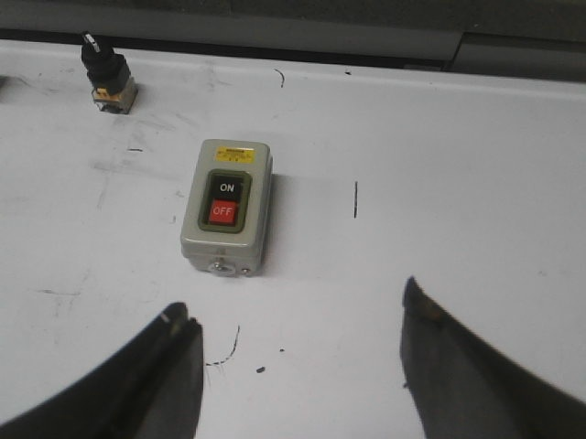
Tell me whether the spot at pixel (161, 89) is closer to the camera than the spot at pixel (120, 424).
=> No.
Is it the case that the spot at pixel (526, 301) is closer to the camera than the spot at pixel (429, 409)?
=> No.
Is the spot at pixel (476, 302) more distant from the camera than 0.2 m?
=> Yes.
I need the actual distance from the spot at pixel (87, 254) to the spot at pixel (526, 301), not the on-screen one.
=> 0.345 m.
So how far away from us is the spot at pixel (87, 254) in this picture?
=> 0.364 m.
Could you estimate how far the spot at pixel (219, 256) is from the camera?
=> 0.327 m.
